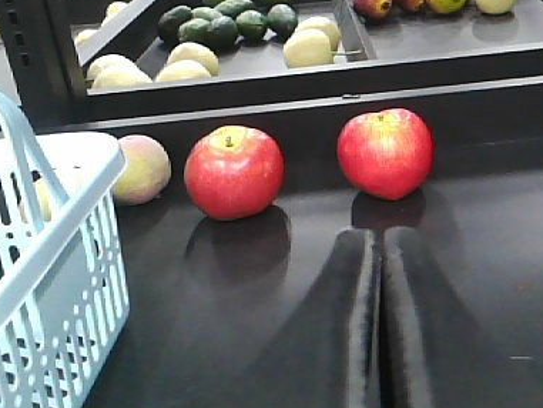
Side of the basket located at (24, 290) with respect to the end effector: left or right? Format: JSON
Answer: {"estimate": "left"}
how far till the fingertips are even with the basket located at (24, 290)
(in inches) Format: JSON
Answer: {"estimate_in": 8.8}
